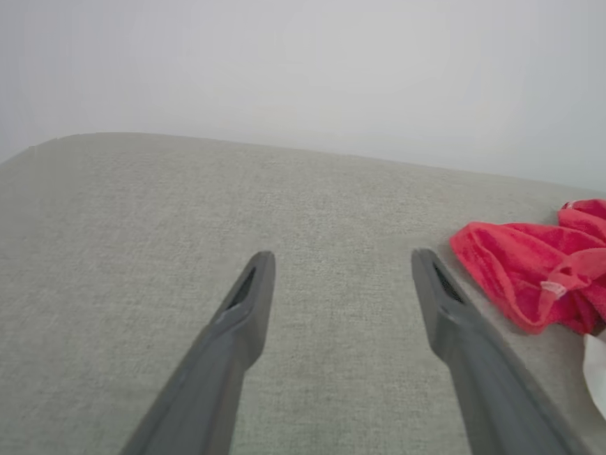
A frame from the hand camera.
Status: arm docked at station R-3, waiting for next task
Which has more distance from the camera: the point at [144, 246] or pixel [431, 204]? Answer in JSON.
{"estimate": "pixel [431, 204]"}
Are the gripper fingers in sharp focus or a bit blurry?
A bit blurry
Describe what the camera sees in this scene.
Two dark gripper fingers reach in from the bottom over a mostly empty grey surface with a fine-grained look. A crumpled red cloth lies at the right, with part of a white object below it at the edge of the photo. The background behind the surface is plain and pale.
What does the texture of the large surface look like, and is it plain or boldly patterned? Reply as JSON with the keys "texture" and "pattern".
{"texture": "fine-grained, fabric-like", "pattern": "plain"}
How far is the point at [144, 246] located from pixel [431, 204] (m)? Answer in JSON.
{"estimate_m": 0.235}
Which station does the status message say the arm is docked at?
R-3
